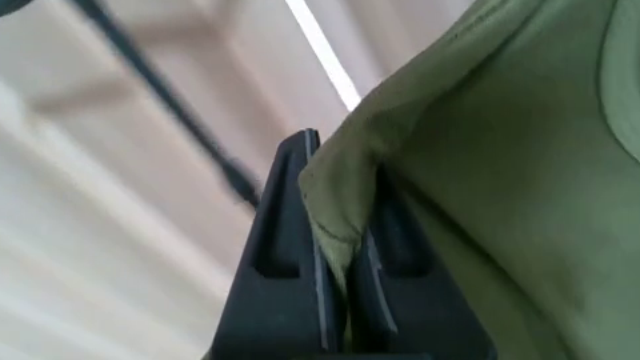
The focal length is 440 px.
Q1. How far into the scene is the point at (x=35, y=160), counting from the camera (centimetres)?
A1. The camera is separated from the point at (x=35, y=160) by 66.9 centimetres.

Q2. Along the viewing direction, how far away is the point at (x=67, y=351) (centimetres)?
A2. In camera coordinates, the point at (x=67, y=351) has a depth of 100.6 centimetres.

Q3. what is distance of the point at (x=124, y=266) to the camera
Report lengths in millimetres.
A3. Measured from the camera, the point at (x=124, y=266) is 861 millimetres away.

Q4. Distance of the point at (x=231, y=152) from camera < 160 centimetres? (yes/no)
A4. yes

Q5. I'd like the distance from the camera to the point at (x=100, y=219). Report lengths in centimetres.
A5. The distance from the camera to the point at (x=100, y=219) is 77.6 centimetres.

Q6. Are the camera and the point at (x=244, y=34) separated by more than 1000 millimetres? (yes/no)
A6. no

